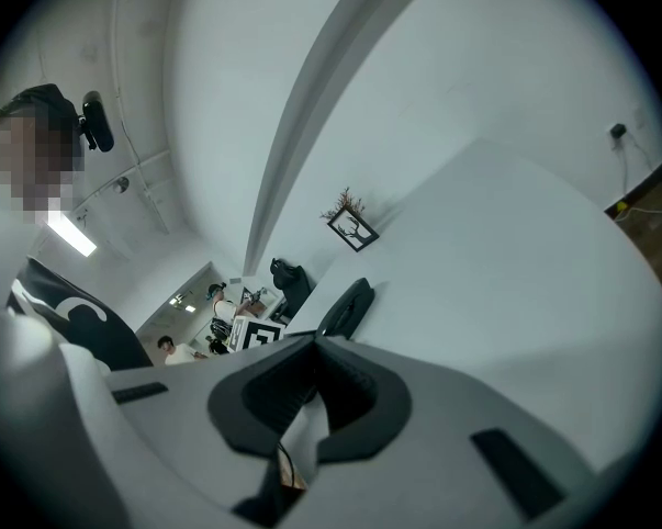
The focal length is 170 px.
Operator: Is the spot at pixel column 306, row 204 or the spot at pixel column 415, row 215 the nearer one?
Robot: the spot at pixel column 415, row 215
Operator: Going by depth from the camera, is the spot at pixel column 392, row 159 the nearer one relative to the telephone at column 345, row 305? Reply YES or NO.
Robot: NO
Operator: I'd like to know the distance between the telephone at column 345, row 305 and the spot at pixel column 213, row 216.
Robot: roughly 1914 millimetres
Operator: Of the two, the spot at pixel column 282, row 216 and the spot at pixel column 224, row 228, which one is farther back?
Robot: the spot at pixel column 224, row 228
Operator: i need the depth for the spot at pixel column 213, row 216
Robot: roughly 1566 millimetres
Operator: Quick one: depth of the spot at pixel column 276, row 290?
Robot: roughly 2339 millimetres
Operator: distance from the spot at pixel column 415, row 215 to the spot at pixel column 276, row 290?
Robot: roughly 2201 millimetres
